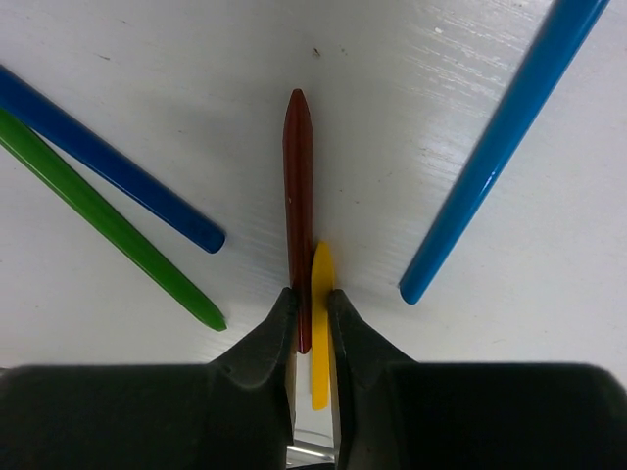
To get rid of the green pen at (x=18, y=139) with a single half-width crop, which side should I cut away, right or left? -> Left.
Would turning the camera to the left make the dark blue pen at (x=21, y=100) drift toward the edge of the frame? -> No.
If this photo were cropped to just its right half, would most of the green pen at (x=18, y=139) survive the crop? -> No.
